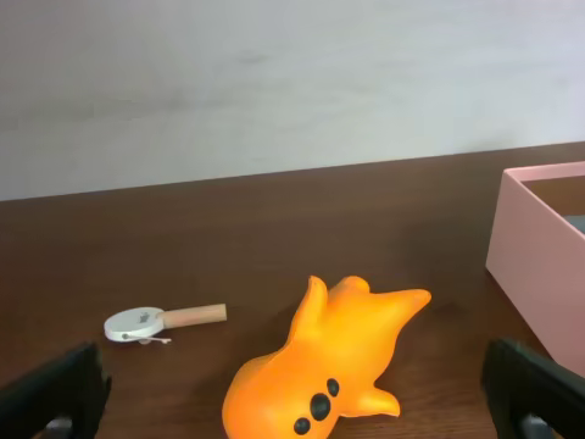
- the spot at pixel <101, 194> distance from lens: 62 cm.
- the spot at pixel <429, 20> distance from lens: 52 cm.
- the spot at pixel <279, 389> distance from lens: 21 cm.
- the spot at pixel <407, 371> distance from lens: 29 cm.
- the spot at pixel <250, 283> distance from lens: 39 cm.
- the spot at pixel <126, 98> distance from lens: 56 cm.
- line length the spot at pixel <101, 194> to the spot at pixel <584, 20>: 74 cm.
